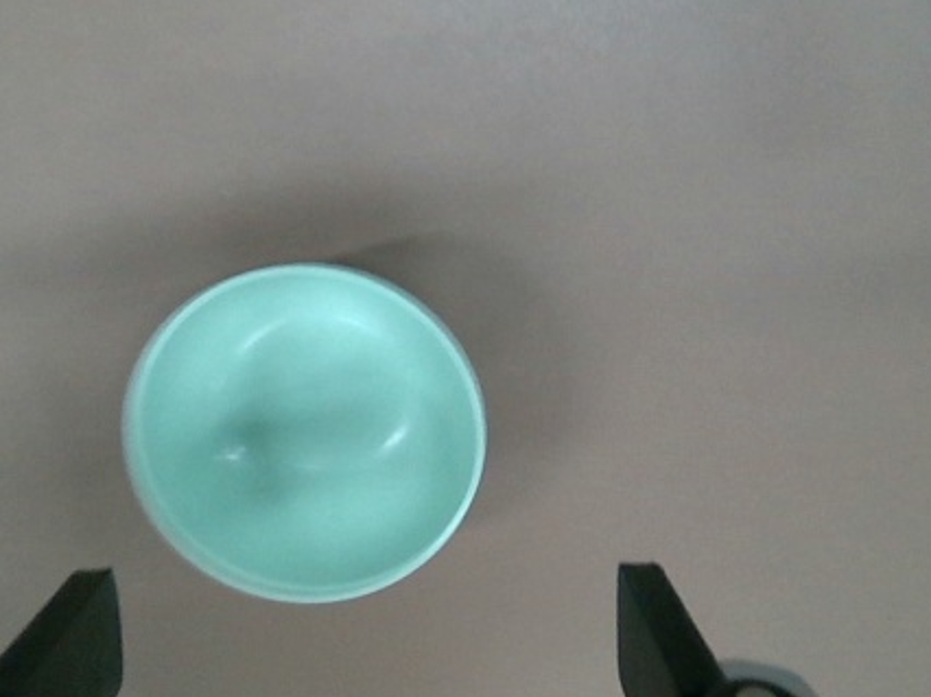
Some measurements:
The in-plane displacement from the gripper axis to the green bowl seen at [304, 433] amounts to 0.038 m to the left and 0.030 m down.
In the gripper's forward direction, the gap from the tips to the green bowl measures 0.192 m.
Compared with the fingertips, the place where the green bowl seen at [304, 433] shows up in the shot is higher.
